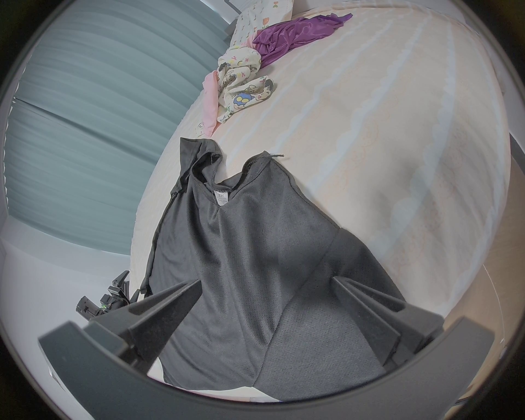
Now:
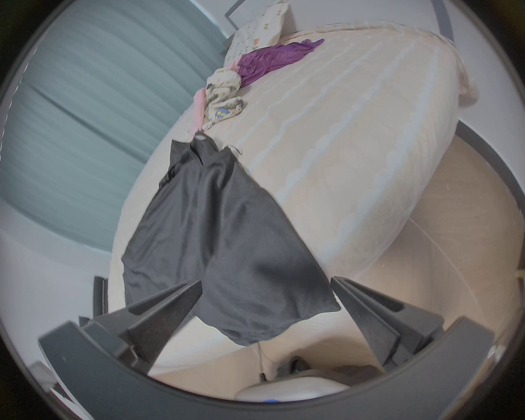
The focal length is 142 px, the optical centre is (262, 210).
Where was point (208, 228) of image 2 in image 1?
[256, 279]
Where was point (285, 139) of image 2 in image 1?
[367, 140]
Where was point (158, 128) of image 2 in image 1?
[164, 126]
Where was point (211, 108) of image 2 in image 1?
[227, 94]
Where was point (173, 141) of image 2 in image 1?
[182, 139]
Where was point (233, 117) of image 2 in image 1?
[260, 104]
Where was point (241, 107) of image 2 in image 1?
[270, 89]
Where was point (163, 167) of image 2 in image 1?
[174, 169]
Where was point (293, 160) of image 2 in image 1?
[393, 181]
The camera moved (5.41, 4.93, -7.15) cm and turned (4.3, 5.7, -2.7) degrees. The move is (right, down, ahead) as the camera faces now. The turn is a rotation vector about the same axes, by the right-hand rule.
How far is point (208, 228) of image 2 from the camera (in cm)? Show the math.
Same point in image 1: (256, 279)
Lens distortion: small
With the camera's turn undone = (256, 279) rotated by (-4.3, -5.7, 2.7) degrees = (238, 293)
Parallax in y = 293 - 228 = 65 px
Pixels from centre = 293 - 210 = 83 px
Depth = (focal length · move down - pixels from centre · move ahead) / parallax = (142 · 4.93 - 83 · (-7.15)) / 65 = (700.06 - (-593.45)) / 65 = 1293.51 / 65 = 19.9 cm
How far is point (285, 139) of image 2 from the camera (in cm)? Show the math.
Same point in image 1: (367, 140)
Lens distortion: too large to triangulate
Depth ≈ 18.7 cm
